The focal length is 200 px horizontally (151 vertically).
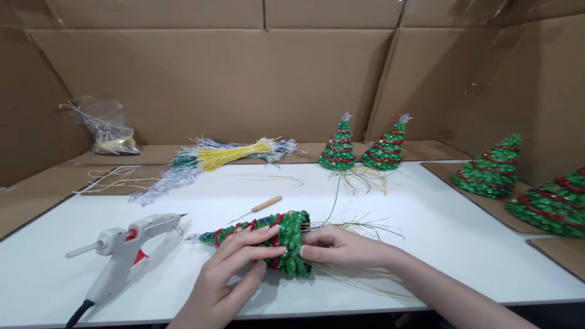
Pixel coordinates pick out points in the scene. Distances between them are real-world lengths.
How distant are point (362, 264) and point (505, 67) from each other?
2.488ft

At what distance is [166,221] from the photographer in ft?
0.996

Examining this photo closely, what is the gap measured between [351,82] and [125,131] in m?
0.751

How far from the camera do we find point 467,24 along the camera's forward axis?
0.526 metres

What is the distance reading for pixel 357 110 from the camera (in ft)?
2.233

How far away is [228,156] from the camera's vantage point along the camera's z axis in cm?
56.5

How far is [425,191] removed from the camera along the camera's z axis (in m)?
0.487

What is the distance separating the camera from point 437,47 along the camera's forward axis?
22.22 inches

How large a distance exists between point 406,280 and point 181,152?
620 mm

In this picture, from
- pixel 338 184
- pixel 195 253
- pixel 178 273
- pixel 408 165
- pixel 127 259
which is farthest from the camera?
pixel 408 165

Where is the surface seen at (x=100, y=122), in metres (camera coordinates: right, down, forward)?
(-0.624, -0.181, 0.608)

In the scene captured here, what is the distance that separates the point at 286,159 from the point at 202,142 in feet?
0.984

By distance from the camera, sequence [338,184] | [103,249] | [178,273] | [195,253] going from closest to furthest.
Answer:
1. [103,249]
2. [178,273]
3. [195,253]
4. [338,184]

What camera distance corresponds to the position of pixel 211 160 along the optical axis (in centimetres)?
54.9

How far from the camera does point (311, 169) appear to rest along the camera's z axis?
56.5 centimetres

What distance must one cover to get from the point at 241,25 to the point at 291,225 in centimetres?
62.4

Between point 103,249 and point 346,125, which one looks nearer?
point 103,249

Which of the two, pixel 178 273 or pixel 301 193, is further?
pixel 301 193

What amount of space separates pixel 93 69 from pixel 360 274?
878mm

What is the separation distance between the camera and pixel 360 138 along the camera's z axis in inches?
29.15

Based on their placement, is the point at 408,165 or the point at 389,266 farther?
the point at 408,165

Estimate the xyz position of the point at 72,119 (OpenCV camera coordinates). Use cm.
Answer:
(-66.3, -18.2, 55.9)

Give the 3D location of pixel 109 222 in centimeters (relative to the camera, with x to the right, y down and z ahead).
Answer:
(-33.2, 13.9, 36.1)
